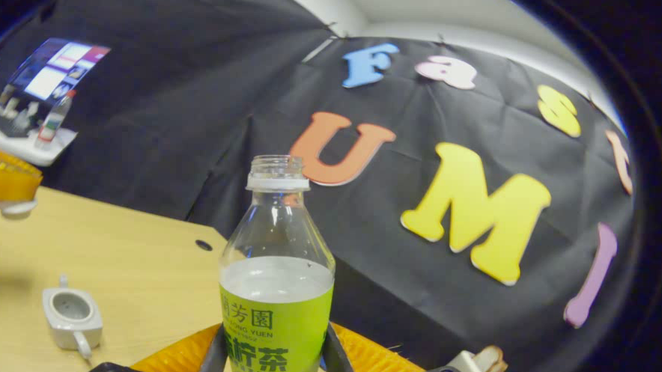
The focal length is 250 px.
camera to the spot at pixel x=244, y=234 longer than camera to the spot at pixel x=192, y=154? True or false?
False
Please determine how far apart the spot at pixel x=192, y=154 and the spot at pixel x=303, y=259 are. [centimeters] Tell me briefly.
Just about 101.6 centimeters.
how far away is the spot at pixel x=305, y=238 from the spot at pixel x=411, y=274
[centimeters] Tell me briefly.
~50.7 centimeters
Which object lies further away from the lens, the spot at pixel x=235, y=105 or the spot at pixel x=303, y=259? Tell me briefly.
The farther one is the spot at pixel x=235, y=105.
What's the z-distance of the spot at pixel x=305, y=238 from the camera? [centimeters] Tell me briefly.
Somewhere near 10.9 centimeters.
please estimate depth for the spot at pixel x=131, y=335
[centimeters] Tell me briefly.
Depth: 16.8 centimeters.
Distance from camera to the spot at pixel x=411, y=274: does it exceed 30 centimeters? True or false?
True
